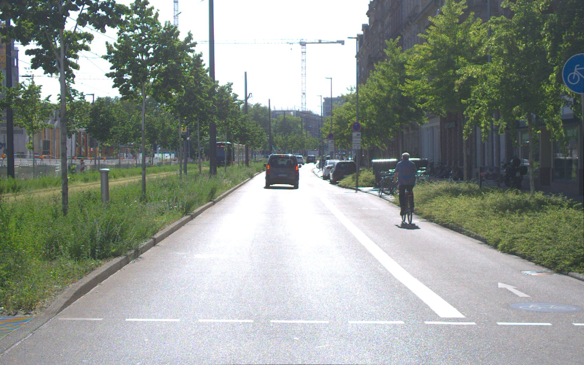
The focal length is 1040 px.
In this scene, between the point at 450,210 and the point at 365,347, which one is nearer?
the point at 365,347

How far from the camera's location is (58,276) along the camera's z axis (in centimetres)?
1203

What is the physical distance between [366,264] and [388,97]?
42.1m

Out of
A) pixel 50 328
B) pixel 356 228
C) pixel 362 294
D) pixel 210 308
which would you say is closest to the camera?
pixel 50 328

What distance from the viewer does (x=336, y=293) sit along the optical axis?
12037 mm

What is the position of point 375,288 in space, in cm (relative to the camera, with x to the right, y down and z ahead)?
(104, 132, 1265)

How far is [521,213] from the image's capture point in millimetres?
22438

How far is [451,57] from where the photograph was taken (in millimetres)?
35918

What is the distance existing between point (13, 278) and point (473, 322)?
16.0 feet

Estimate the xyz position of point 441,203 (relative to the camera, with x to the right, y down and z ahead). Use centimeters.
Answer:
(420, 69, 2897)

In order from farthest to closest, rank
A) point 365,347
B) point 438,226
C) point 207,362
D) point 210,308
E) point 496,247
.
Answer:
point 438,226, point 496,247, point 210,308, point 365,347, point 207,362

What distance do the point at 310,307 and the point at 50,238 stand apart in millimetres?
4201

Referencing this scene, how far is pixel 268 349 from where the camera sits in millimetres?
8450

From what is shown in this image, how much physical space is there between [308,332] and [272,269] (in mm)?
5402

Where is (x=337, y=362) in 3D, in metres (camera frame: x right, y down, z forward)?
(0.37, 1.40, 8.01)

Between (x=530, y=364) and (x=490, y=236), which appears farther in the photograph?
(x=490, y=236)

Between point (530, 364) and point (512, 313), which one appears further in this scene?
point (512, 313)

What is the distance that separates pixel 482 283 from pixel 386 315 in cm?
333

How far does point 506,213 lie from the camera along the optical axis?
74.7 ft

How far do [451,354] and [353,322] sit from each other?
181 centimetres

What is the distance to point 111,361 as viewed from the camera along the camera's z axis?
7.78 meters

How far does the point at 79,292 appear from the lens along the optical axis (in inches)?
443

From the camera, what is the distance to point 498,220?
22.3 meters
